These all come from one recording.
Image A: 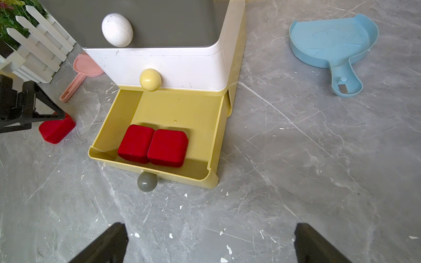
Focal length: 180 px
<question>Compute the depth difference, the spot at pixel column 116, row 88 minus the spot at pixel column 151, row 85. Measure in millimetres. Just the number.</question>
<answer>169</answer>
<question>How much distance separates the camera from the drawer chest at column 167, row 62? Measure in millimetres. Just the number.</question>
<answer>219</answer>
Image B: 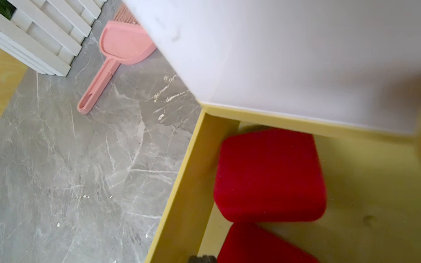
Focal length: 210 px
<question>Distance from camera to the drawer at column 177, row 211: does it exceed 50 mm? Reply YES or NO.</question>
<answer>YES</answer>
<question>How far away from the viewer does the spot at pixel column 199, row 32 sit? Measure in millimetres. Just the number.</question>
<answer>67</answer>
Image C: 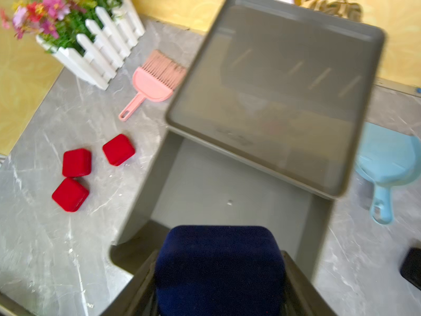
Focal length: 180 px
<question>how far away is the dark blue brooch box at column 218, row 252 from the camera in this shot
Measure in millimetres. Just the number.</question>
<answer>76</answer>
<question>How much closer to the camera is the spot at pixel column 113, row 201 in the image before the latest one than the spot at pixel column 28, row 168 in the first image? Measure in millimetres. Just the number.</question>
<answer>151</answer>
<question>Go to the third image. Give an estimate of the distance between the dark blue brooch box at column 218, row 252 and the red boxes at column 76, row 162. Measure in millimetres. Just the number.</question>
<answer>465</answer>
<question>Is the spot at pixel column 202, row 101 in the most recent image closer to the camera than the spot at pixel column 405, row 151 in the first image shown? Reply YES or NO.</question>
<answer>YES</answer>
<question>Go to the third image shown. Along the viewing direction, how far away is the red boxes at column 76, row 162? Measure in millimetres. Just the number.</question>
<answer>420</answer>
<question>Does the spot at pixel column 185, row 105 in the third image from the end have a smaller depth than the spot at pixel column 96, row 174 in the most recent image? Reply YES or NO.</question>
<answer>YES</answer>
